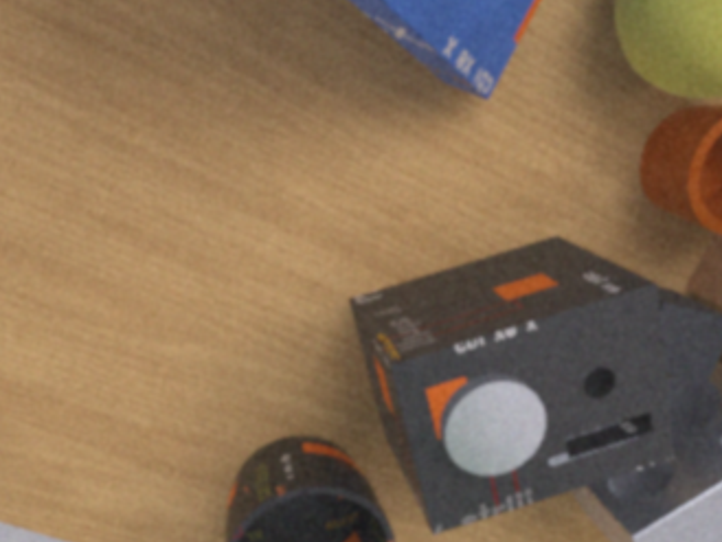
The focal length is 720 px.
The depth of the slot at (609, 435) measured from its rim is 11 mm.
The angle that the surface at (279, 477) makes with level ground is 88°.
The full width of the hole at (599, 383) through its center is 12 mm.
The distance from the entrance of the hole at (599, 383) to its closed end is 8 mm.
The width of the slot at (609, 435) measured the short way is 8 mm.
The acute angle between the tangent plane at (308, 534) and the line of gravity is 90°.
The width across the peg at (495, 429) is 34 mm.
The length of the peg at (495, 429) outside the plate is 6 mm.
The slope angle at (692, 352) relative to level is 0°.
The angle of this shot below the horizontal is 70°.
